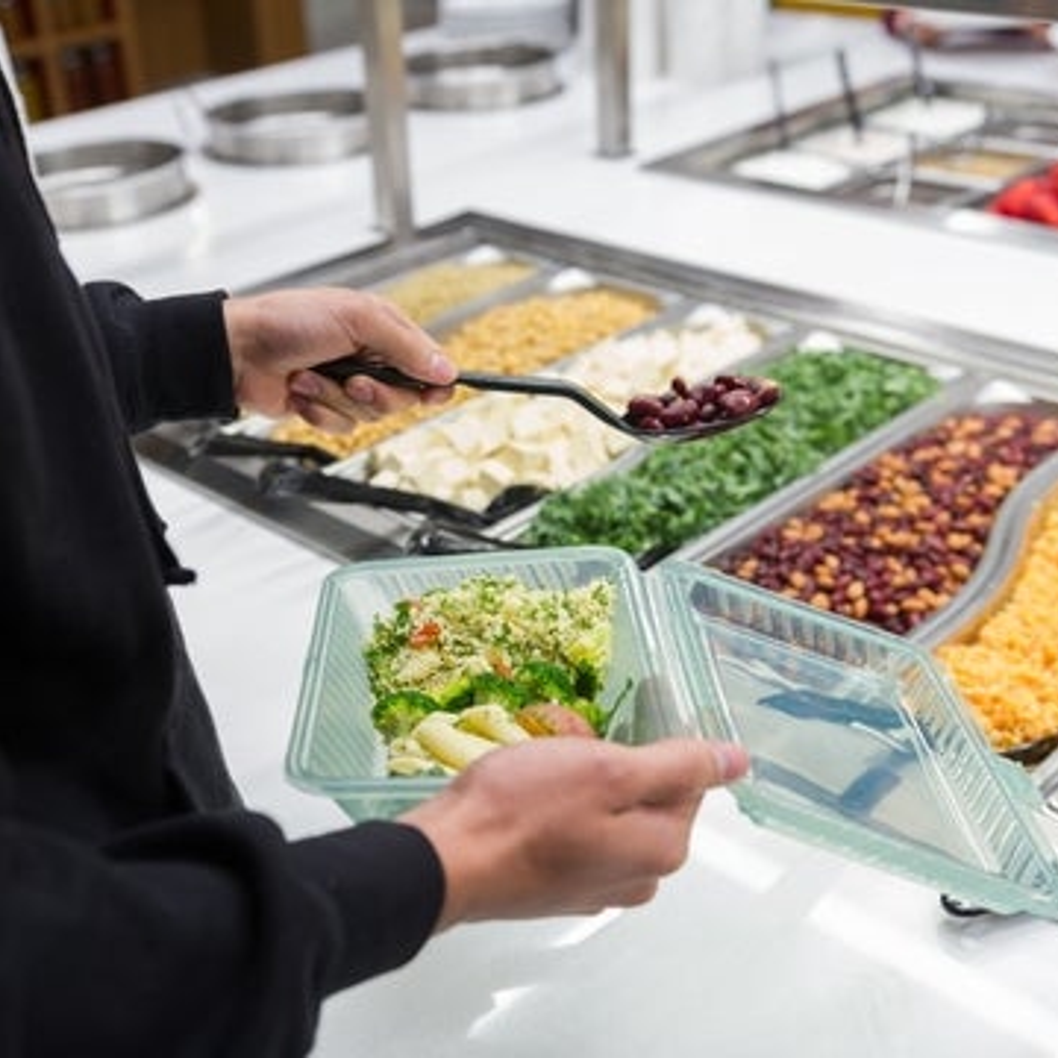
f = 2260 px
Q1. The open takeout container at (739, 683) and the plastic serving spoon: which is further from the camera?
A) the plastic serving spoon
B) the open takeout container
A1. A

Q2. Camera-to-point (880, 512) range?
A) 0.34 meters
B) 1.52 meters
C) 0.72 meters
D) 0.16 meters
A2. B

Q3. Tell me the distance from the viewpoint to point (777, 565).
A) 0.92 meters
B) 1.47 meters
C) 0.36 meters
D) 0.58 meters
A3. B

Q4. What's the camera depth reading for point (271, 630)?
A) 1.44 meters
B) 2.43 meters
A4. A

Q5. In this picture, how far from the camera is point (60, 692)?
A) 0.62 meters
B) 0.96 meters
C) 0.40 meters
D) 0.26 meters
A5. B

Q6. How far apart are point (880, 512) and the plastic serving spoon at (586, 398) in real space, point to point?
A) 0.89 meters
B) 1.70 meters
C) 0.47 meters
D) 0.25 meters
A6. D

